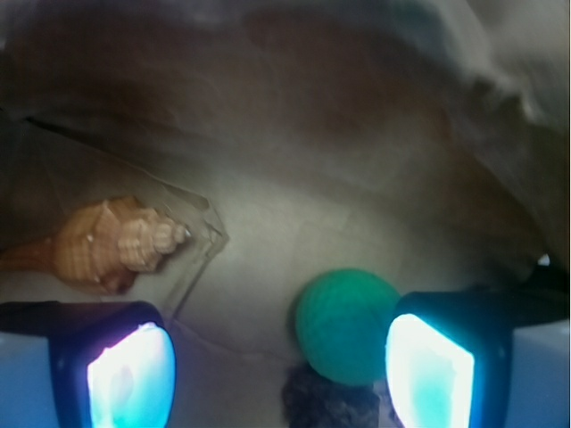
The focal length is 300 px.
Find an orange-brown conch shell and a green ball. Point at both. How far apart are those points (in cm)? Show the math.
Orange-brown conch shell: at (111, 240), depth: about 9.4 cm
Green ball: at (343, 312), depth: about 10.1 cm
Offset across the image: about 8.1 cm
Depth offset = 10.1 - 9.4 = 0.7 cm
Distance = sqrt(offset across the image^2 + depth offset^2) = sqrt(8.1^2 + 0.7^2) = 8.1 cm
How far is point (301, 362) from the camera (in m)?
0.121
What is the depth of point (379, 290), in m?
0.105
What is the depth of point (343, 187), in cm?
12.6
